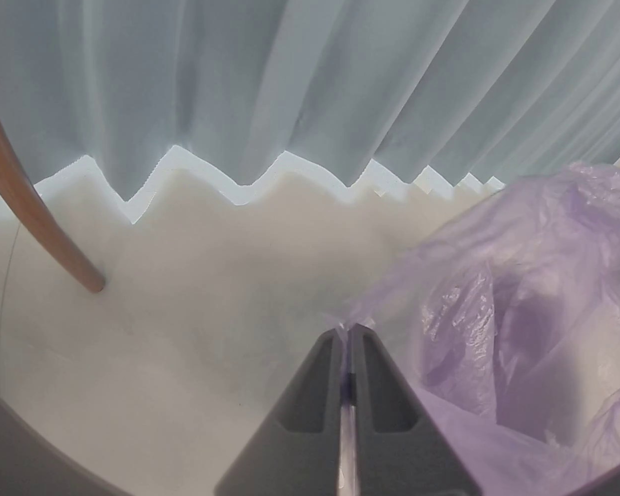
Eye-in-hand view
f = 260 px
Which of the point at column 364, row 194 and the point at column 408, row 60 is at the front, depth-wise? the point at column 408, row 60
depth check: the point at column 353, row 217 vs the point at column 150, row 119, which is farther the point at column 353, row 217
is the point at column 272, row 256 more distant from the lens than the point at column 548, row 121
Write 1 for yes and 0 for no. 0
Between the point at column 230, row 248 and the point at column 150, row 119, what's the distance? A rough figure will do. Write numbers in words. nine inches
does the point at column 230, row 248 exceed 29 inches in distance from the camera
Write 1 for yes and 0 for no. 0
